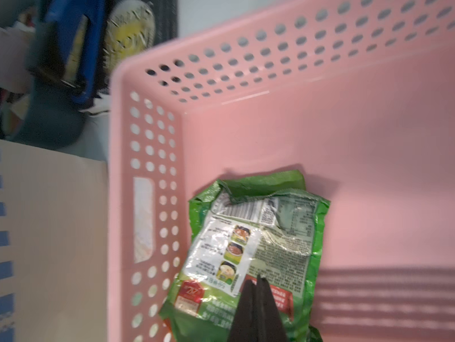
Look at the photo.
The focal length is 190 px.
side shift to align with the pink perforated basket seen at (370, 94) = 11 centimeters right
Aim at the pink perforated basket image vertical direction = Up
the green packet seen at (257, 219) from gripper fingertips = 9 centimeters
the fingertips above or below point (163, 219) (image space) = Below
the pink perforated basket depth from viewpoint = 18 centimeters
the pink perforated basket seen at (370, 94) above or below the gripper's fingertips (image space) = Above
